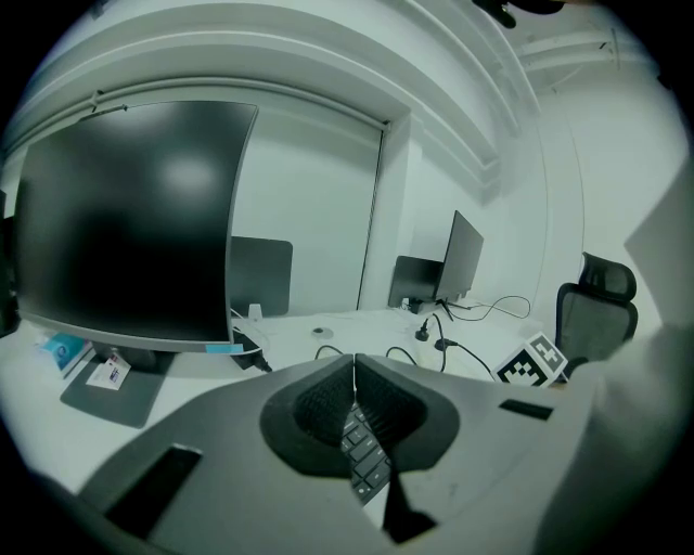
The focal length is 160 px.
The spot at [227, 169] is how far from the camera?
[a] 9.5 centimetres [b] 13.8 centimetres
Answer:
b
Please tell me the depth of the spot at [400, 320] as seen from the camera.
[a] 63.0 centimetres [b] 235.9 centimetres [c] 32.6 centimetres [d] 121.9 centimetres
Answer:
a
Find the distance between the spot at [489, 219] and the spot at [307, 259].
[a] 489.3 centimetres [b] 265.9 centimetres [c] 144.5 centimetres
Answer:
c
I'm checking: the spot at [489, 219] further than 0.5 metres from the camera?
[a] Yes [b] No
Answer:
a
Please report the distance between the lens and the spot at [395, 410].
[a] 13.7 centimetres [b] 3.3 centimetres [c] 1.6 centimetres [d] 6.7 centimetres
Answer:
d
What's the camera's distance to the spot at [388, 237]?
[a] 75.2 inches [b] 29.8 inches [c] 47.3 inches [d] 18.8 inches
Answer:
b
